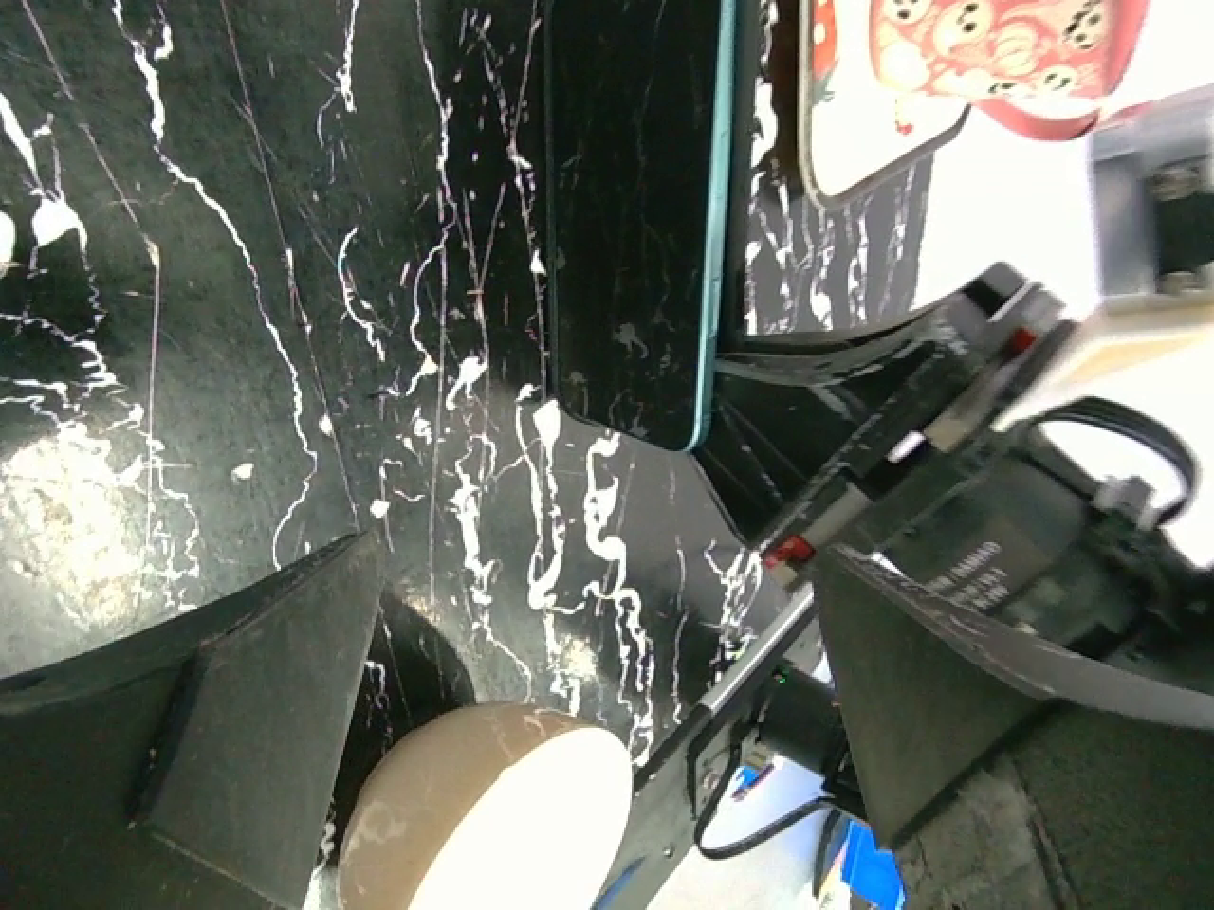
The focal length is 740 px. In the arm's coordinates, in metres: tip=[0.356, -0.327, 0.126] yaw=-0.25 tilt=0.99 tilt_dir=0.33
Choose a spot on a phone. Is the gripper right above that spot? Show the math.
Phone: pixel (636, 209)
Where the gripper would land: (299, 434)
Error right in the picture: about 0.096 m
Error up in the picture: about 0.060 m
Picture right, in the arm's axes = (cos(yaw), sin(yaw)) = (cos(-0.25), sin(-0.25)) = (0.969, -0.247)
Picture up, in the arm's axes = (-sin(yaw), cos(yaw)) = (0.247, 0.969)
Move = error right * picture right + error up * picture up = 0.096 * (0.969, -0.247) + 0.060 * (0.247, 0.969) = (0.108, 0.034) m
Goal = tip + move = (0.356, -0.327) + (0.108, 0.034) = (0.464, -0.293) m
Distance to move = sqrt(0.108^2 + 0.034^2) = 0.113 m
Lined up (within 0.02 m)? 0.113 >= 0.02, so no
